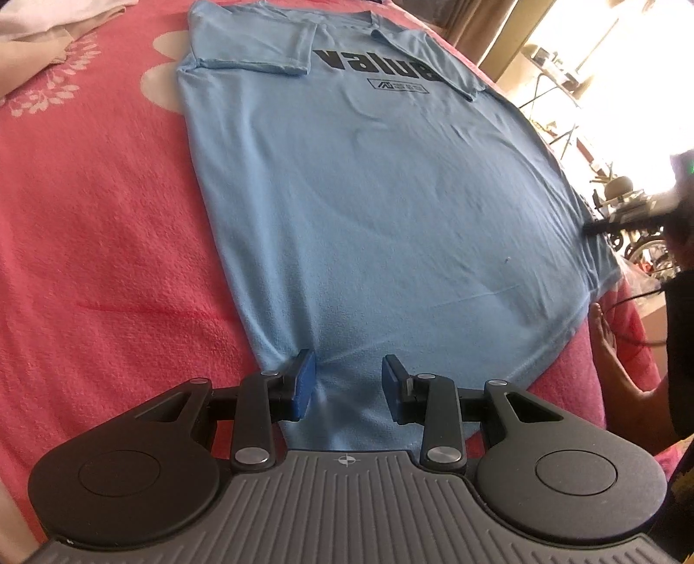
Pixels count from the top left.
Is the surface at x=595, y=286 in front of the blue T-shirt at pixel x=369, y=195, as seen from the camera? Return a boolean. false
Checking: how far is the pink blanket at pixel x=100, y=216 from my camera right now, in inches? 5.6 inches.
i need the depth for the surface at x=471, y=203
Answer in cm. Around 26.2 centimeters.
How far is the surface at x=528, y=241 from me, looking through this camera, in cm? Its depth is about 27.0 centimeters.
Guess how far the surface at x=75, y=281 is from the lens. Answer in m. Maybe 0.123 meters.
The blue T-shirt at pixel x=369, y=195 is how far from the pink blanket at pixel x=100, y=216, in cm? ~17.4 centimeters
